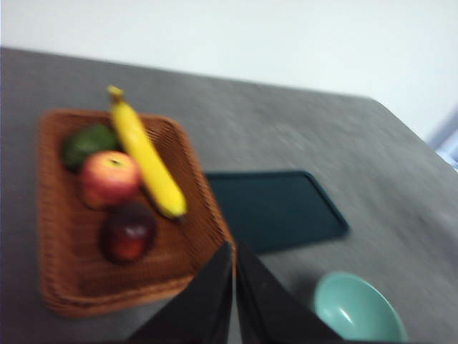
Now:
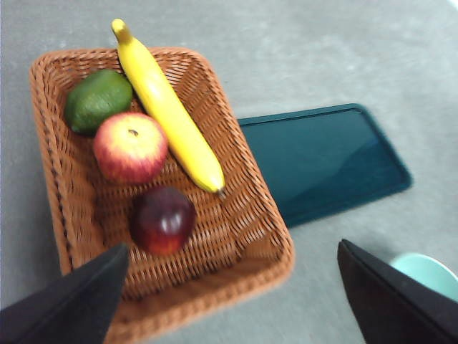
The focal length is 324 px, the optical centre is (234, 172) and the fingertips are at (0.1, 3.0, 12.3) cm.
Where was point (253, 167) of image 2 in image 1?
[211, 198]
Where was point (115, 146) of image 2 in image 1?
[97, 170]
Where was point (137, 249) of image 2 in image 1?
[103, 260]
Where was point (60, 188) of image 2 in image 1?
[46, 198]
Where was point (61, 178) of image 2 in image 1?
[49, 192]
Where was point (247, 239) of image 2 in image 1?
[201, 258]
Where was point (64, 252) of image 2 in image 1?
[42, 248]
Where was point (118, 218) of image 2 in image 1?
[90, 234]
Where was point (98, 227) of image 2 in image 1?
[71, 239]
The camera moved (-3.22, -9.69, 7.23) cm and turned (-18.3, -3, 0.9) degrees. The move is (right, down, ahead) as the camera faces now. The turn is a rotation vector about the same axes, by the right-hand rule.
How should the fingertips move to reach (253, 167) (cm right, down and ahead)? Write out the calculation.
Same point in image 1: (211, 198)
Lens distortion: small
With the camera's turn undone = (211, 198) rotated by (18.3, 3, -0.9) degrees = (227, 93)
Parallax in y = 93 - 167 = -74 px
Pixels from centre = 93 - 172 = -79 px
Depth = (focal length * move down - pixels from centre * move ahead) / parallax = (324 * (-9.69) - (-79) * 7.23) / (-74) = (-3139.56 - (-571.17)) / (-74) = -2568.39 / (-74) = 34.7 cm
Right of the camera = (x - centre x) * depth / focal length = (253 - 234) * 34.7 / 324 = 2.0 cm
Down from the camera = (y - centre y) * depth / focal length = (167 - 172) * 34.7 / 324 = -0.5 cm
From the fingertips = (right, down, depth) - fingertips = (2.0, -0.5, 34.7) - (0.1, 3.0, 12.3) = (1.9, -3.5, 22.4) cm
Between the fingers? no
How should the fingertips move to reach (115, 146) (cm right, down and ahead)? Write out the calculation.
Same point in image 1: (97, 170)
Lens distortion: small
With the camera's turn undone = (97, 170) rotated by (18.3, 3, -0.9) degrees = (109, 66)
Parallax in y = 66 - 146 = -80 px
Pixels from centre = 66 - 172 = -106 px
Depth = (focal length * move down - pixels from centre * move ahead) / parallax = (324 * (-9.69) - (-106) * 7.23) / (-80) = (-3139.56 - (-766.38)) / (-80) = -2373.18 / (-80) = 29.7 cm
Right of the camera = (x - centre x) * depth / focal length = (115 - 234) * 29.7 / 324 = -10.9 cm
Down from the camera = (y - centre y) * depth / focal length = (146 - 172) * 29.7 / 324 = -2.4 cm
From the fingertips = (right, down, depth) - fingertips = (-10.9, -2.4, 29.7) - (0.1, 3.0, 12.3) = (-11.0, -5.4, 17.4) cm
Between the fingers? no
